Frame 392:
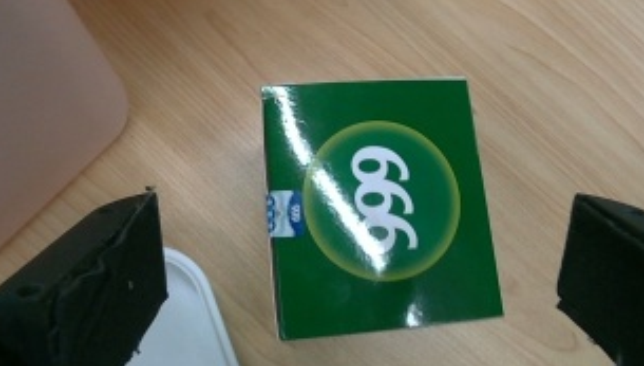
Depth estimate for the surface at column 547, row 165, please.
roughly 24.6 cm

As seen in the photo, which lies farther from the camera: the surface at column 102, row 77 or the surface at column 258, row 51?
the surface at column 258, row 51

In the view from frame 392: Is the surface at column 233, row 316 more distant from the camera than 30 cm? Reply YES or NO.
NO

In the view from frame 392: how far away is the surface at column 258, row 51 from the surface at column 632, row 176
roughly 21.4 cm

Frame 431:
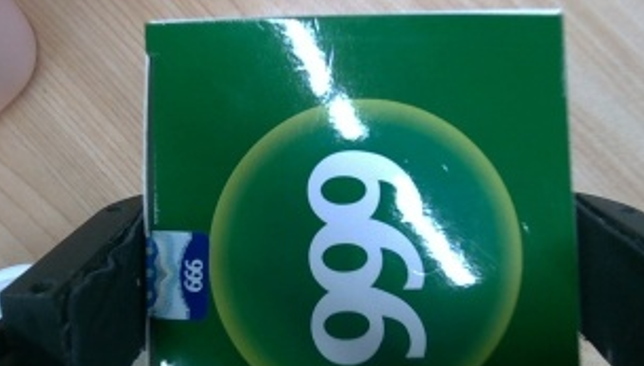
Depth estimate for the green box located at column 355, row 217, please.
roughly 7.8 cm

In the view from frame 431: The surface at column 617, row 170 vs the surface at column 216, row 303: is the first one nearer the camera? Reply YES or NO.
NO

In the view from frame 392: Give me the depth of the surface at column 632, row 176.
roughly 25.1 cm

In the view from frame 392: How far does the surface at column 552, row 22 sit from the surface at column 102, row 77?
roughly 24.0 cm

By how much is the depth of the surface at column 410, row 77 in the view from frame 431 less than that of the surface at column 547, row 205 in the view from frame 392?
16.4 cm

